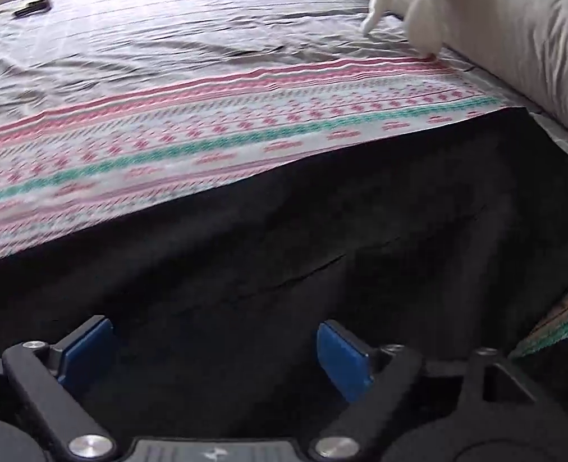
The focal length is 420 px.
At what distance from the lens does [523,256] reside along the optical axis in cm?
29.8

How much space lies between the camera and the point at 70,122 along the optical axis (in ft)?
1.37

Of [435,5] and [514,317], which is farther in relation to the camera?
[435,5]

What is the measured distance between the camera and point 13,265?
25.3 cm

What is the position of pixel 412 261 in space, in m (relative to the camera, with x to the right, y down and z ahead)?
(0.090, 0.021, 0.281)

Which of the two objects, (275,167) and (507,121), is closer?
(275,167)

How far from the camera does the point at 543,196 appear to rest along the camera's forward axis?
1.194 ft

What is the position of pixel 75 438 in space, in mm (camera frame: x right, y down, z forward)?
(-32, 34, 55)

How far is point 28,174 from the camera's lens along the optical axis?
349mm

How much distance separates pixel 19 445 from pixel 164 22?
0.76 m

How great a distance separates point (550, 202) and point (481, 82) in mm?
271

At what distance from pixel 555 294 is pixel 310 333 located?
20.0 cm

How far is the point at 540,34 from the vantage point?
17.36 inches

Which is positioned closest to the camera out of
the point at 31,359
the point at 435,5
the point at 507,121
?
the point at 31,359

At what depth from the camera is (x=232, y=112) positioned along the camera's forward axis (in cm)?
43.6

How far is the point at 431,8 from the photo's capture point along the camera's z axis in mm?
537

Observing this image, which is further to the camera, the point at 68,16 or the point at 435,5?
the point at 68,16

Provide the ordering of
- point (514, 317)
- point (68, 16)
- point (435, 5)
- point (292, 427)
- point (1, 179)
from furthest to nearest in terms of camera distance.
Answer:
point (68, 16) → point (435, 5) → point (1, 179) → point (514, 317) → point (292, 427)

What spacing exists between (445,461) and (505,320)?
23.5cm

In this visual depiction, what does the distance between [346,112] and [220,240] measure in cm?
23.9

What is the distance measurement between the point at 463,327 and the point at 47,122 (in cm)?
46.2

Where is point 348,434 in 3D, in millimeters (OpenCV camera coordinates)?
(12, 34, 64)

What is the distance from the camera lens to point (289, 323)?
0.758ft
